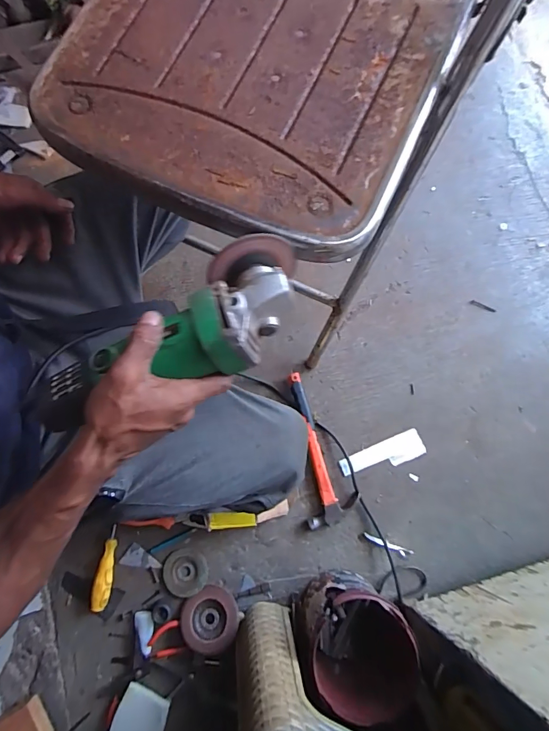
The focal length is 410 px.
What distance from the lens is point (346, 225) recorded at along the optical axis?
14.89 inches

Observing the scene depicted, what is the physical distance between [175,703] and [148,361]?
653mm

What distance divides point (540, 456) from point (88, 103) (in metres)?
0.865

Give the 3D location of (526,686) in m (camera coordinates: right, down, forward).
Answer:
(0.244, 0.314, 0.430)

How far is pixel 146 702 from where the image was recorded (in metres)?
0.654

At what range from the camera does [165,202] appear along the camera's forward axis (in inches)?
15.30

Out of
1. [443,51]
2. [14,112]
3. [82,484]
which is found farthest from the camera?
[14,112]

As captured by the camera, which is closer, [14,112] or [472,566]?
[472,566]

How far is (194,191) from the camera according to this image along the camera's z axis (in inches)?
14.76

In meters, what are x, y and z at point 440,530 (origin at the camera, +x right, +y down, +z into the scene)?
(0.282, 0.283, 0.738)

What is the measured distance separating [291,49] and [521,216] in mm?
662

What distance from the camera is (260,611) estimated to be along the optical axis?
66.7cm

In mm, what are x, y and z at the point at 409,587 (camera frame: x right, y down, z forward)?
(222, 370, 717)

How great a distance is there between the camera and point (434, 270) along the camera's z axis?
830 millimetres

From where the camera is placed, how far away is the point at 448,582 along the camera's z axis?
72.5 cm

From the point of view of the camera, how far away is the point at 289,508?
2.370 ft

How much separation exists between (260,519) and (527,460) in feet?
1.593

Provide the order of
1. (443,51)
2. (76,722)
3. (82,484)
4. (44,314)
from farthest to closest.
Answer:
(76,722)
(44,314)
(443,51)
(82,484)

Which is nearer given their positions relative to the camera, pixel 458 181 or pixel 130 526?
pixel 130 526

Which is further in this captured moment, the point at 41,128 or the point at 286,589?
the point at 286,589

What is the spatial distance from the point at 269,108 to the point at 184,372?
0.274m

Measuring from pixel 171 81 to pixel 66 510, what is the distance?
0.414 m

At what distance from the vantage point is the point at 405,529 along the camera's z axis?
0.731 m
